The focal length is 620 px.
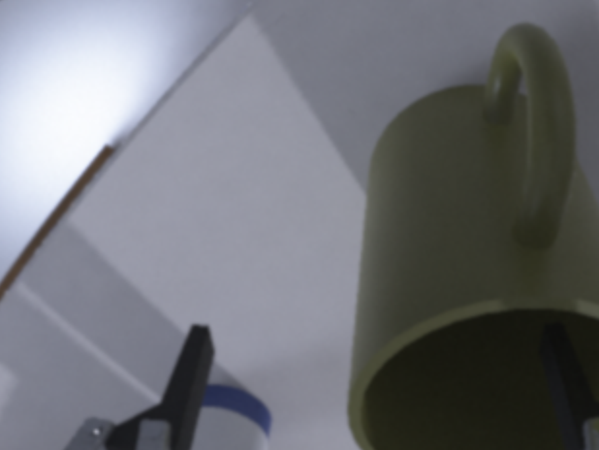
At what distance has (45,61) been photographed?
4.008ft

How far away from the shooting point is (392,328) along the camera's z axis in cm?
12.4

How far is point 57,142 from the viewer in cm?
133.6

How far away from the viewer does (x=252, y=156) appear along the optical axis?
0.736ft

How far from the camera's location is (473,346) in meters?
0.197

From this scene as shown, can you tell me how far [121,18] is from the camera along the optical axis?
1148 millimetres

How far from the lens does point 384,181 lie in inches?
7.05
